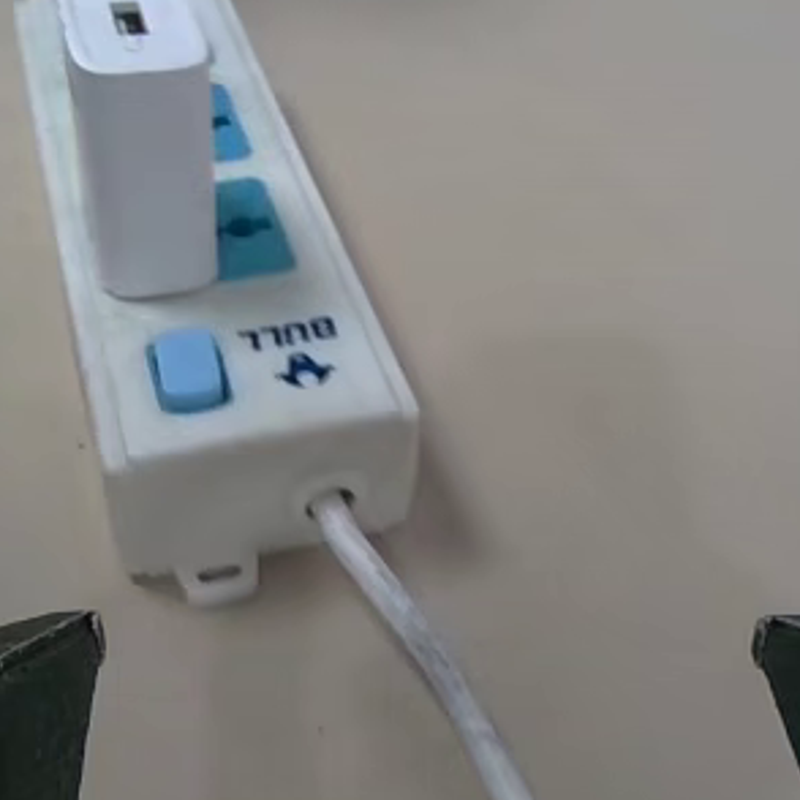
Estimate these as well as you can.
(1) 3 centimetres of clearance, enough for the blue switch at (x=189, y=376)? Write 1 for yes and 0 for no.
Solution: 1
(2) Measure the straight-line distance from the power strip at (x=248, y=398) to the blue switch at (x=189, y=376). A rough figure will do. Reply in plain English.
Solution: The segment joining the power strip at (x=248, y=398) and the blue switch at (x=189, y=376) has a length of 1 centimetre.
